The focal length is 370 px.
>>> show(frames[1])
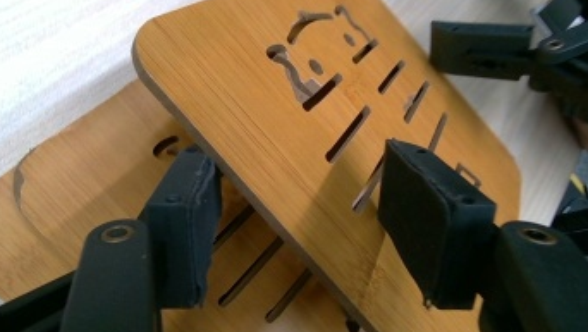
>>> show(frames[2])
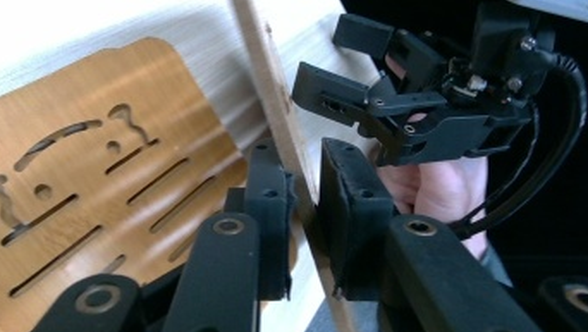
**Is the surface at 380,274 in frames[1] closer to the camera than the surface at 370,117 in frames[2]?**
yes

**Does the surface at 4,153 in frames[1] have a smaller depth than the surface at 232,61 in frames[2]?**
yes

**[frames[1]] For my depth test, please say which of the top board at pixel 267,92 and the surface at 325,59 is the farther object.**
the surface at 325,59

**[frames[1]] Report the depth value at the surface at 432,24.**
~16.7 centimetres

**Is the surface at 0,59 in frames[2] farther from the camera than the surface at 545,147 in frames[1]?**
no

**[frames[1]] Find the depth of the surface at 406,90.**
~16.6 centimetres

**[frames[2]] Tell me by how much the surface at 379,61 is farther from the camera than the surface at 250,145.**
~10.5 centimetres

